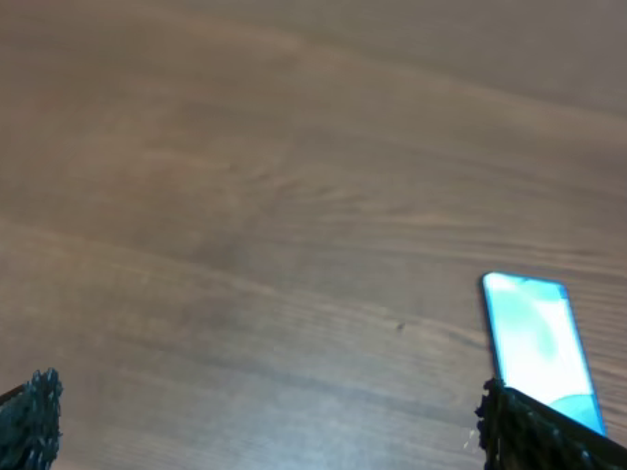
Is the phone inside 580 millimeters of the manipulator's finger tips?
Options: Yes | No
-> Yes
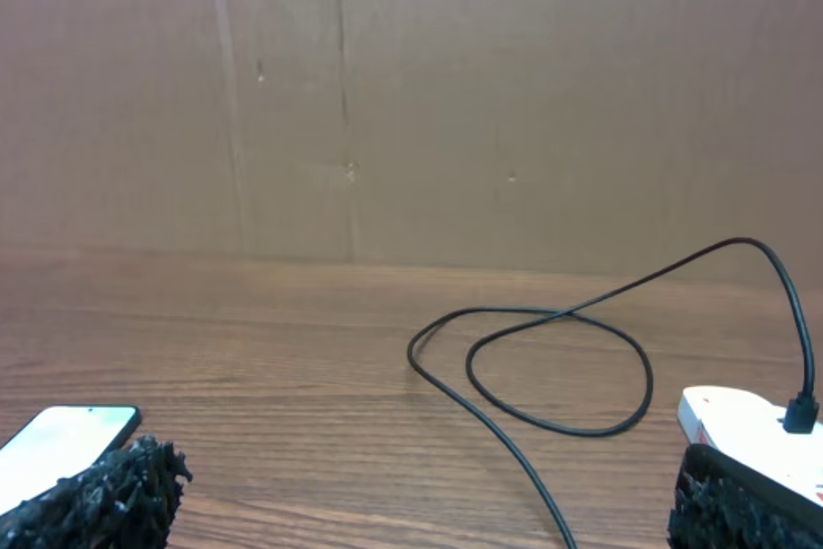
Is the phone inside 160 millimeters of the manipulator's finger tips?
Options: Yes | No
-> No
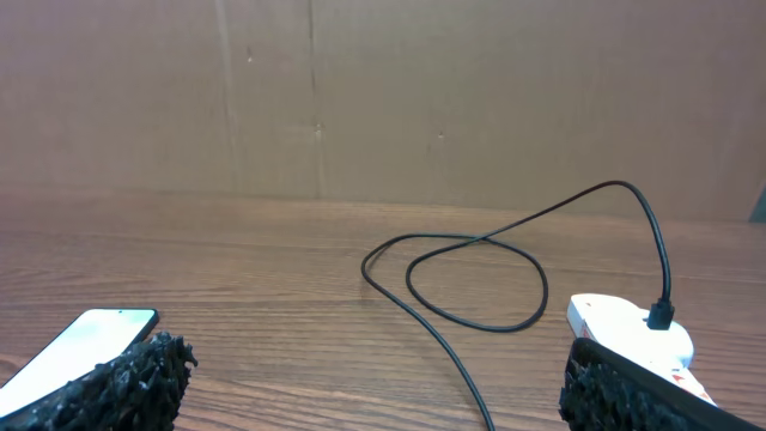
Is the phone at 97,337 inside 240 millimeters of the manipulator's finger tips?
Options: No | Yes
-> No
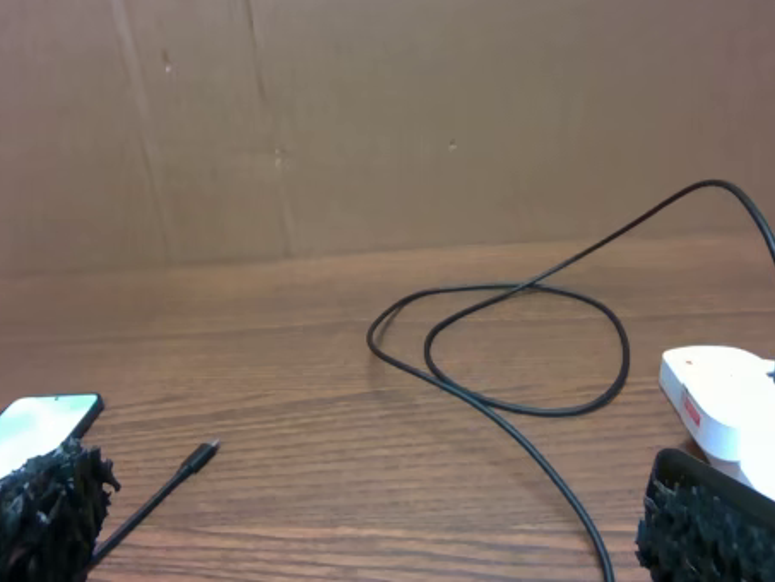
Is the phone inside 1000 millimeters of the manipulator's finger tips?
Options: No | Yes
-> Yes
